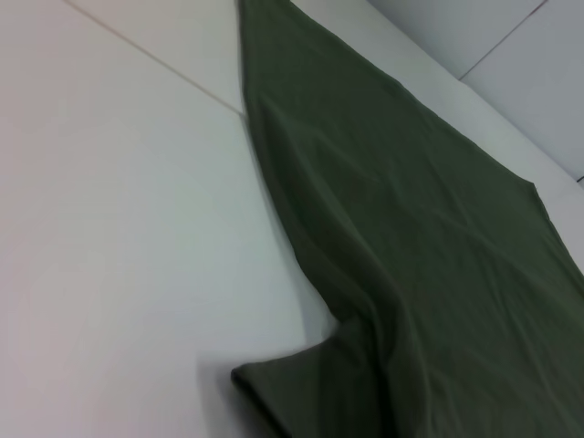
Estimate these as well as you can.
Kindly provide the distance between the surface at [359, 15] and the shirt near [410, 255]. Say it as you would aloud.
forty-nine centimetres

How far is the shirt near [410, 255] from where the picture was taken? Say it as you would aloud.
thirty-nine centimetres

Which sits further from the lens, the surface at [26, 179] or the surface at [408, 302]?
the surface at [408, 302]

